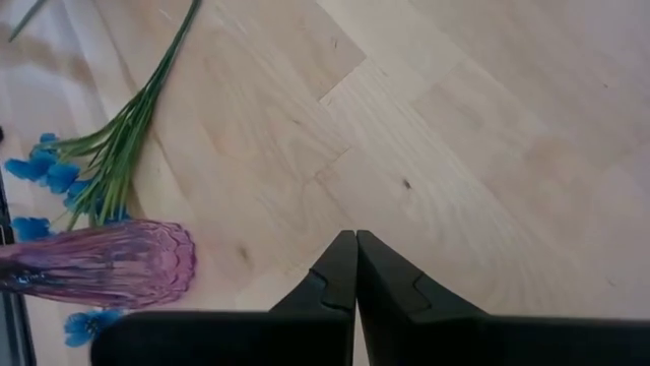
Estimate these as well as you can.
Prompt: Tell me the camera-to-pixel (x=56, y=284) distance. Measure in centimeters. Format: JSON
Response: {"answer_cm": 20.2}

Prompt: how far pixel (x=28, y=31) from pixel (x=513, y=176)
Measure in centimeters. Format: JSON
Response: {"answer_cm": 61.6}

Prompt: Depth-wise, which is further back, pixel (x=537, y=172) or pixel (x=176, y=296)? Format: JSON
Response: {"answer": "pixel (x=176, y=296)"}

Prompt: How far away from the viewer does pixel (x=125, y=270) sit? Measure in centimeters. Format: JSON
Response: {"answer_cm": 23.4}

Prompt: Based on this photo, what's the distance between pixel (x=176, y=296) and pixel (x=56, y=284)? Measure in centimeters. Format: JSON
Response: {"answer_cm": 8.2}

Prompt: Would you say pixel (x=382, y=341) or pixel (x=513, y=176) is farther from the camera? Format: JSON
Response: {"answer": "pixel (x=513, y=176)"}

